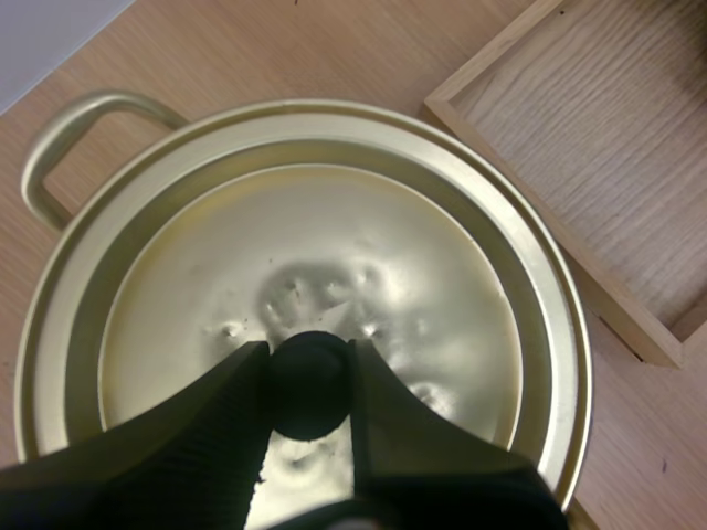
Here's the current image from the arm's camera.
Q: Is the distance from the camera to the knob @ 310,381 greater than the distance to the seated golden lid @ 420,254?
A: no
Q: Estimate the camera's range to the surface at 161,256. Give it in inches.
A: 5.6 inches
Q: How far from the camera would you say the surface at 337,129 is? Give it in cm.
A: 13.7 centimetres
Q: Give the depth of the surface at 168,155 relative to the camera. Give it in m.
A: 0.135 metres
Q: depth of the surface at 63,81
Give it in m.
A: 0.220 metres
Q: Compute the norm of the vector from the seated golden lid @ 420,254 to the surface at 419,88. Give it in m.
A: 0.116 metres
